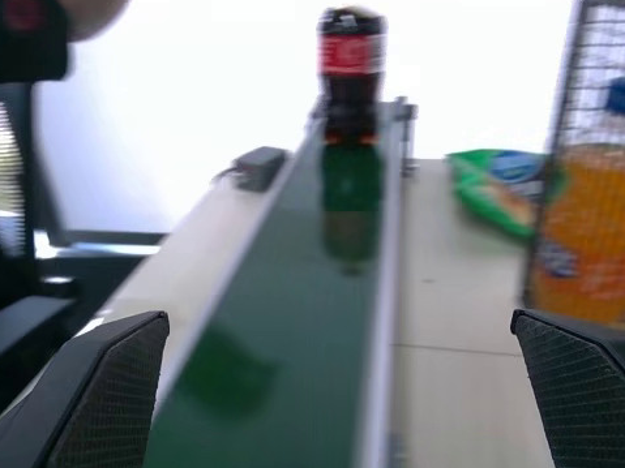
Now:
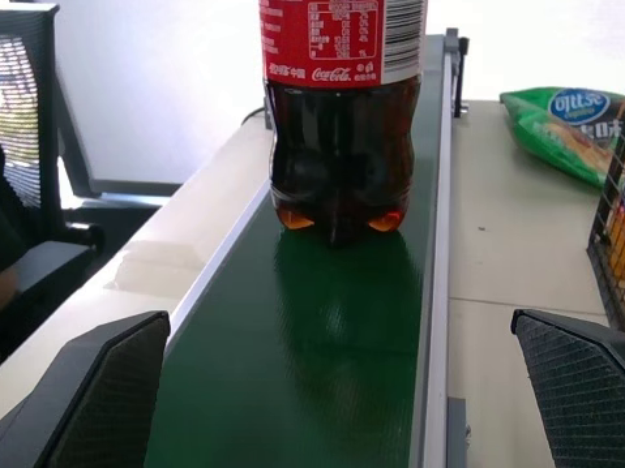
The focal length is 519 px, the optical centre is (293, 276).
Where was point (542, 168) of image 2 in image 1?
[482, 223]
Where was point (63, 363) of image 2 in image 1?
on the gripper
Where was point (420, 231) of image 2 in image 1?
[364, 294]
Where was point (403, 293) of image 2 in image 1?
[347, 350]
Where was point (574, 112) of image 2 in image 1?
[510, 171]
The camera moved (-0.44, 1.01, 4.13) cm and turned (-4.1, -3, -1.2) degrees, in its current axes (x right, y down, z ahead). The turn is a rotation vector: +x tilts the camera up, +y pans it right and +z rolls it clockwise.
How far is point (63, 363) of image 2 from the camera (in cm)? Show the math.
In image 1: it moves with the camera, so can't triangulate
Depth by eye ≈ 7.3 cm
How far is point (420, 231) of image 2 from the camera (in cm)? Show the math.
In image 1: (364, 294)
Lens distortion: small
Corrected for the turn = (364, 294) rotated by (4.1, 3, 1.2) degrees = (392, 259)
Parallax in x = 392 - 420 = -28 px
Pixels from centre = 392 - 293 = 99 px
Depth = (focal length * move right - pixels from centre * move ahead) / parallax = (519 * (-0.44) - 99 * 4.13) / (-28) = (-228.36 - 408.87) / (-28) = -637.23 / (-28) = 22.8 cm
